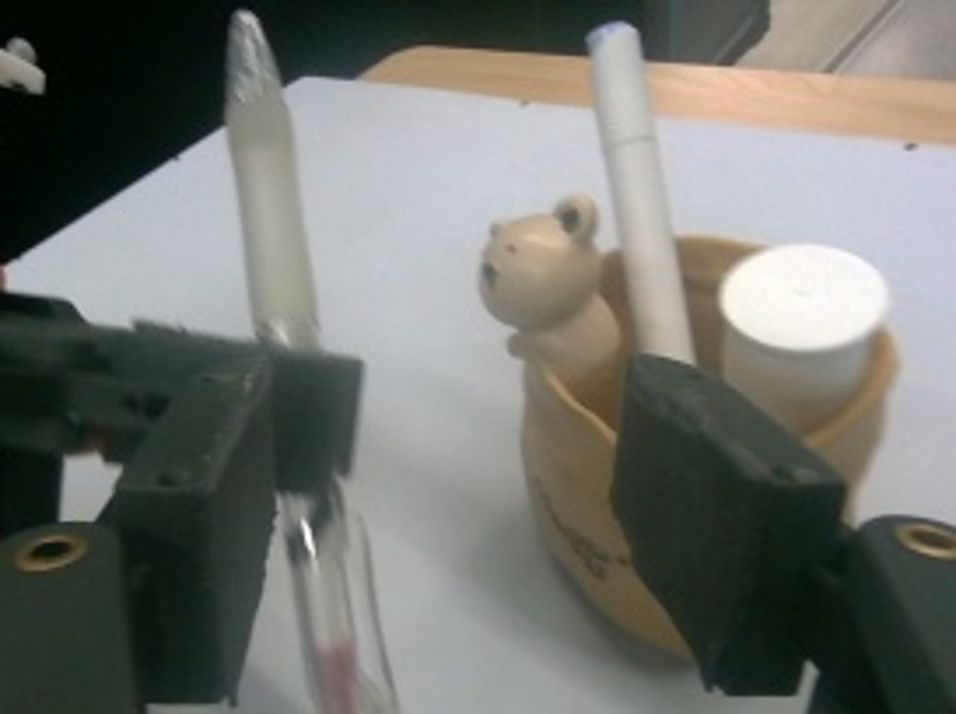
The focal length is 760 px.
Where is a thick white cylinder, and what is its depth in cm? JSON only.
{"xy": [803, 292], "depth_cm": 13.4}
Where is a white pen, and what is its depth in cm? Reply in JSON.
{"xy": [621, 92], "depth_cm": 17.6}
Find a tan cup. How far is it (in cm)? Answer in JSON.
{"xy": [565, 425], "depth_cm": 16.1}
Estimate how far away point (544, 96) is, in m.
0.468
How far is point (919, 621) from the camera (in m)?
0.062
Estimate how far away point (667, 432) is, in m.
0.091
